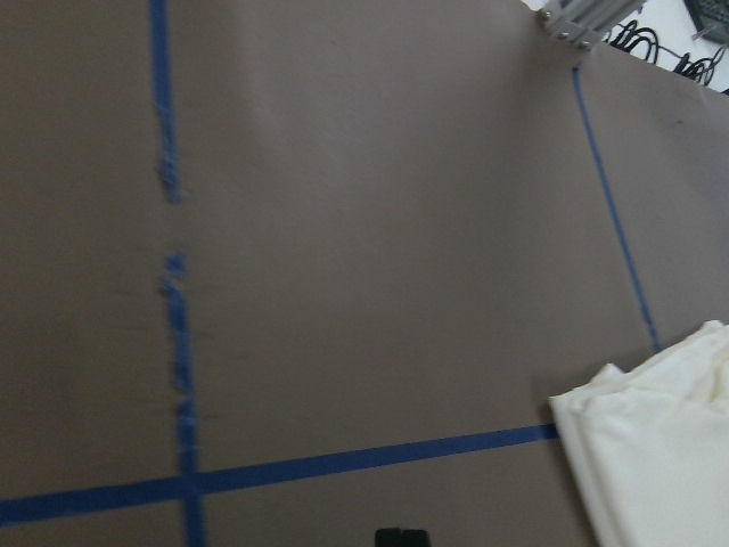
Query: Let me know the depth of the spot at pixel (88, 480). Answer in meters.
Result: 0.232 m
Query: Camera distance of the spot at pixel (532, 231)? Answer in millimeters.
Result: 433 mm
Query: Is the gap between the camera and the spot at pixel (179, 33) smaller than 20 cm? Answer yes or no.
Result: no
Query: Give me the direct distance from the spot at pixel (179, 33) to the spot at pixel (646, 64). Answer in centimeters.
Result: 55.9 cm
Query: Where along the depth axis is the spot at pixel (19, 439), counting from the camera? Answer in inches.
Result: 8.8 in
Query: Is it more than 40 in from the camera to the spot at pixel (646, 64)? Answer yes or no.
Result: no
